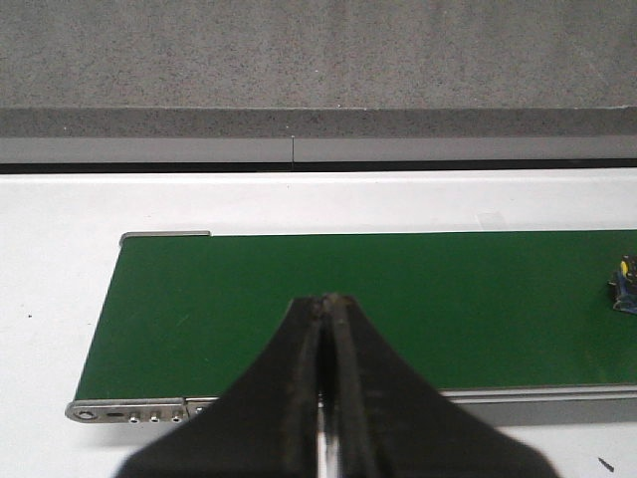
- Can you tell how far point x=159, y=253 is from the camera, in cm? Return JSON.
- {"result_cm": 42.8}
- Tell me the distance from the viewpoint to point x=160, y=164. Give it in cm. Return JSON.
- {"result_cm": 60.1}
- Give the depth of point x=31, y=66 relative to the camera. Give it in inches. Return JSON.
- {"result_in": 22.9}
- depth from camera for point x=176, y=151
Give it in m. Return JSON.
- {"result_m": 0.585}
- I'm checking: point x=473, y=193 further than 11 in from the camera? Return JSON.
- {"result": true}
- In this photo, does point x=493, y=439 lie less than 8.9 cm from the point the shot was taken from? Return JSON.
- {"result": true}
